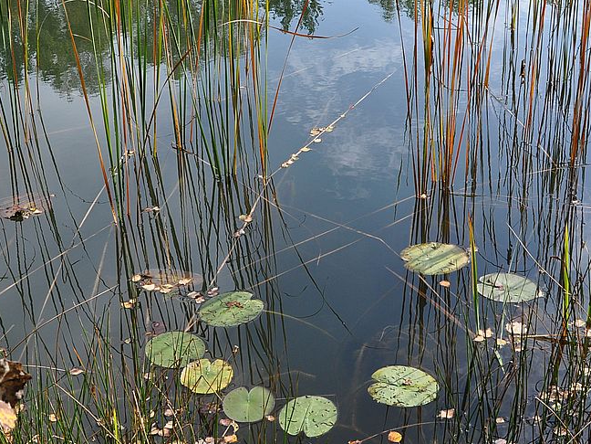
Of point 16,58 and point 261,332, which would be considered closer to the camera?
point 261,332

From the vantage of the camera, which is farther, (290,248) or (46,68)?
(46,68)

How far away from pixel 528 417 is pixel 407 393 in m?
0.23

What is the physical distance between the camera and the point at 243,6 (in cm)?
228

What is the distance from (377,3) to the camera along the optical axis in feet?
13.1

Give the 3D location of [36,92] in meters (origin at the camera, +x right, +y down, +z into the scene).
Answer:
(-0.94, -0.47, 2.94)

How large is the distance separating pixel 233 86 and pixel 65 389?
97cm

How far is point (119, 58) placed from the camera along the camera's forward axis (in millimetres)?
2041

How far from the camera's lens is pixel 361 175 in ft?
8.29

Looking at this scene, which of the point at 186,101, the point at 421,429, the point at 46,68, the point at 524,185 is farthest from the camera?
the point at 46,68

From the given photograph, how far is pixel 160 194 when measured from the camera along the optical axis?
92.6 inches

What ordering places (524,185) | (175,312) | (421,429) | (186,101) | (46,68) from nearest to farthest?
(421,429)
(175,312)
(524,185)
(186,101)
(46,68)

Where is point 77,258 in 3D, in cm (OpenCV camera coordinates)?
(-57, 9, 213)

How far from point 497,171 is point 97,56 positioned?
1182 mm

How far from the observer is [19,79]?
10.9 ft

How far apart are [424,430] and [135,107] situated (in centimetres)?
107

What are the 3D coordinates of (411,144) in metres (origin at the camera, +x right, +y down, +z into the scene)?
(0.37, -0.25, 2.66)

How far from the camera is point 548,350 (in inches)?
67.9

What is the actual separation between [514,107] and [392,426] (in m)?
1.36

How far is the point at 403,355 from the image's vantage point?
5.90 feet

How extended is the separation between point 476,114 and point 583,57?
53 centimetres

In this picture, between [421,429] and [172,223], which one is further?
[172,223]

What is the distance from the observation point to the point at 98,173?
8.33 feet
